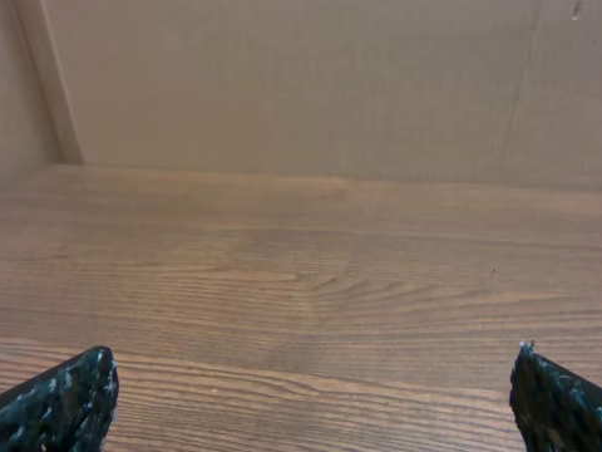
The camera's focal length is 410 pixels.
How much farther from the viewer is the surface at (102, 209) than the surface at (304, 423)? Use cm.
approximately 28.9 centimetres
From where this photo was taken, how far away is the surface at (190, 224)? Use cm.
approximately 51.0 centimetres
Find a cardboard wall. Give the pixel, then the depth in cm.
(295, 88), 57.9 centimetres
